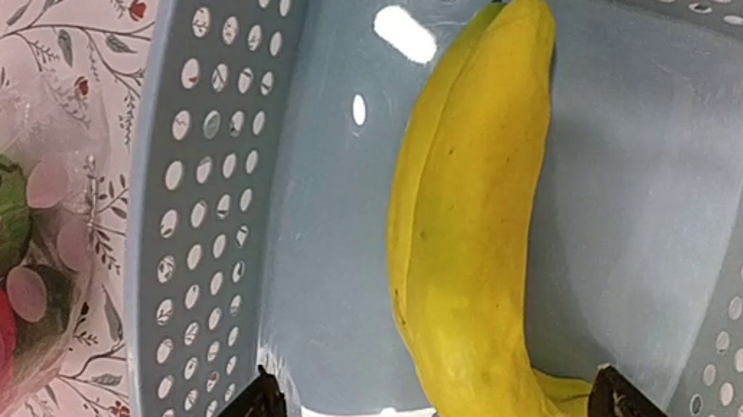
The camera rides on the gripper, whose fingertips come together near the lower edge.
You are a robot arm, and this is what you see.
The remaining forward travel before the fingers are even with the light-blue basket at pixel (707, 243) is 8.2cm.
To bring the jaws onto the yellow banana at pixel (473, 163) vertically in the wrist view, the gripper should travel 2.9cm up.
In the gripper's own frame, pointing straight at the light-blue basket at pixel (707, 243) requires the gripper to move down.
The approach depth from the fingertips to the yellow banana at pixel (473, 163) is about 5.1cm.
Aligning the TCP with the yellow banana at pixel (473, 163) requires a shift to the right.
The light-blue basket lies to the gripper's right.
